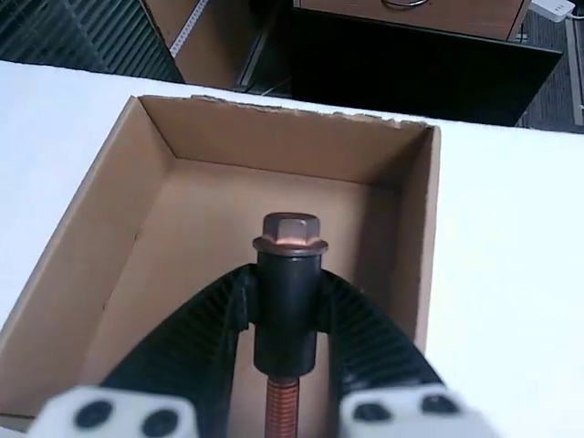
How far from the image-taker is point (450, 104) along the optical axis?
3.307 ft

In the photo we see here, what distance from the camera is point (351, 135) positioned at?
8.76 inches

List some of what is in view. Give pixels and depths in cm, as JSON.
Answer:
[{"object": "open cardboard box", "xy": [109, 238], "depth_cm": 22.6}, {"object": "copper bolt", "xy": [290, 234], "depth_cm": 12.2}, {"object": "black sleeve", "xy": [286, 314], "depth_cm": 12.0}]

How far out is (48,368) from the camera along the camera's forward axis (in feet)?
0.632

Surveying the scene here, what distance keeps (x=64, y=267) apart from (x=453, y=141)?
0.763 feet

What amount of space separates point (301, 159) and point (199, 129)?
0.205ft

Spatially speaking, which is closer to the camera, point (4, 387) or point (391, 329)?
point (391, 329)

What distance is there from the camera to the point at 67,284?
0.655 ft

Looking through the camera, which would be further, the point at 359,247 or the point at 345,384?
the point at 359,247

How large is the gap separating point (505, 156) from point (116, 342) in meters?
0.248

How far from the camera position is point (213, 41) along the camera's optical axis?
1.289 m

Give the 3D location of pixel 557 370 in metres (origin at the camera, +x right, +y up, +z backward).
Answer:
(0.119, -0.070, -0.190)

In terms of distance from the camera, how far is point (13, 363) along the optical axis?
6.83 inches

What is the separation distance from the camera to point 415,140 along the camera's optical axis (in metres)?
0.215

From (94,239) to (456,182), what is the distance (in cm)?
20.6

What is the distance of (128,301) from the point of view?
0.228 m

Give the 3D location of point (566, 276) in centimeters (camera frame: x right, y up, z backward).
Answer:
(13.7, -2.9, -21.2)

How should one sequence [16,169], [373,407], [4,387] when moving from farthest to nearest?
[16,169], [4,387], [373,407]
